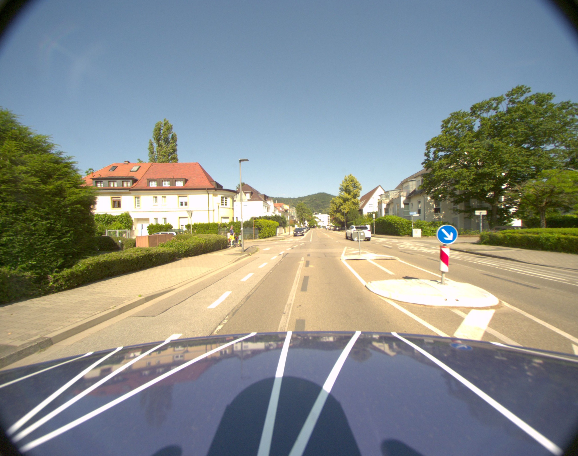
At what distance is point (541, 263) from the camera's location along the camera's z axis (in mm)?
7871

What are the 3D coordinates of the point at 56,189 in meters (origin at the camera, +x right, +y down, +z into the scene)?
(-6.00, -1.04, 5.22)

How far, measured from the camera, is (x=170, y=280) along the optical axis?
6.69 m

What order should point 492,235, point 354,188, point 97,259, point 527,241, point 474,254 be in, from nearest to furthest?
point 97,259, point 474,254, point 527,241, point 492,235, point 354,188

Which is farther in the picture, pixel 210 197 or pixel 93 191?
pixel 210 197

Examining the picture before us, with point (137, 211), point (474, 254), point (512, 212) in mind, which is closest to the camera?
point (474, 254)

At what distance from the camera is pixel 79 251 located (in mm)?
5618

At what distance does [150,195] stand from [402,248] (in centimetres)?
3209

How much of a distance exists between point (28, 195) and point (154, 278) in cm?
354

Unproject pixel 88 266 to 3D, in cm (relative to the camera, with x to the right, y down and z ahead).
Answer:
(-540, 96, 544)

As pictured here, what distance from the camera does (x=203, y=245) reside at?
1137 cm

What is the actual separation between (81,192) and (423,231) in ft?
93.7

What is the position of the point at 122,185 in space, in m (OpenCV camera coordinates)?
(-24.36, -6.54, 29.51)

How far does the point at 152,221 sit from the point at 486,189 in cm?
4180

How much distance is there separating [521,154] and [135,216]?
44.1 m

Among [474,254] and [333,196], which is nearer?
[474,254]

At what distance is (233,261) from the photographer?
10068 millimetres

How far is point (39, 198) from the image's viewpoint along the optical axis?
4814mm

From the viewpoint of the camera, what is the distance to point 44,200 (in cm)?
500

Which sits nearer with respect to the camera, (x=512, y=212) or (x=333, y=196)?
(x=512, y=212)

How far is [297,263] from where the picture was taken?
325 inches

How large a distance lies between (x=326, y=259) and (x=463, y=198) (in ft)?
74.7

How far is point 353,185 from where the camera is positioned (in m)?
70.8
